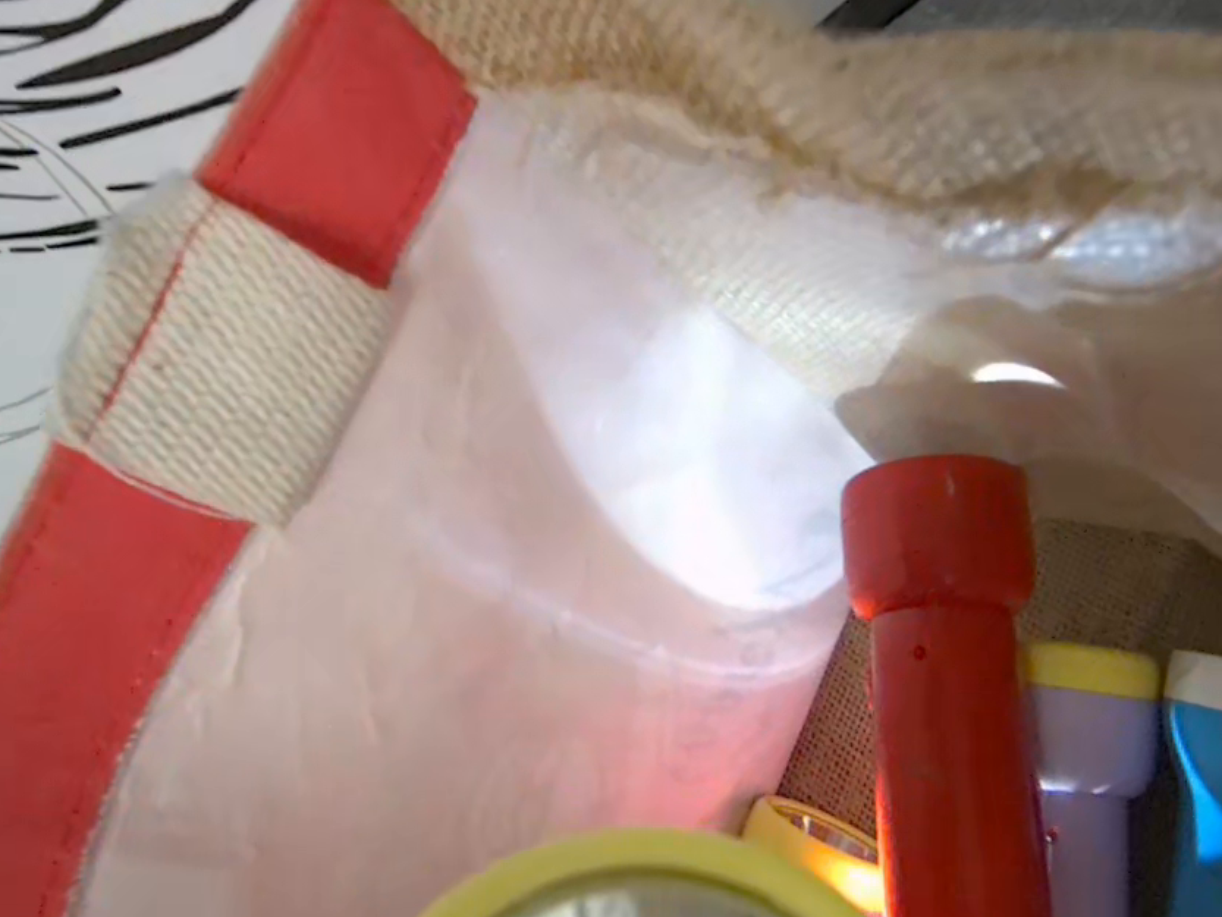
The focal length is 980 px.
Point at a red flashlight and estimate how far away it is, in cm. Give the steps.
Position in the image: (932, 517)
Edge pixels: (879, 762), (1028, 748)
Apparent size = √((1028 - 879)² + (762 - 748)²) = 150 px
Actual size ≈ 3.2 cm
Depth = focal length · actual size / apparent size = 980 · 3.2 / 150 = 20.9 cm
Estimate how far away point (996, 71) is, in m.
0.078
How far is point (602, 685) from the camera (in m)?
0.237
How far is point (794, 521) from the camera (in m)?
0.267
